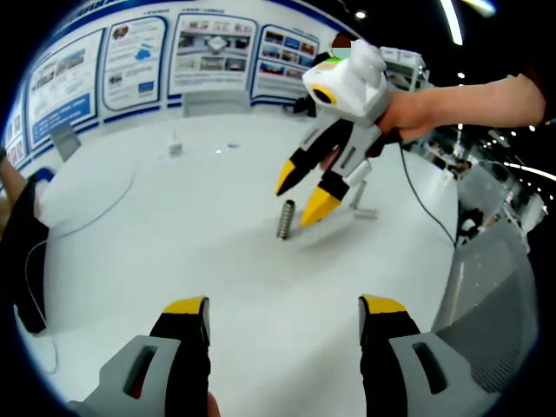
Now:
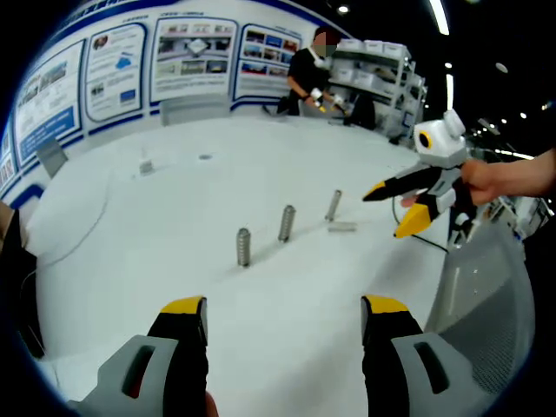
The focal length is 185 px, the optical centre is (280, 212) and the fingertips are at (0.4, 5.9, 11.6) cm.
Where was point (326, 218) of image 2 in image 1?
[350, 206]
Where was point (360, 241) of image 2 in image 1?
[380, 229]
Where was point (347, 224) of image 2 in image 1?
[371, 212]
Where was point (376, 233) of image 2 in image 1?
[396, 221]
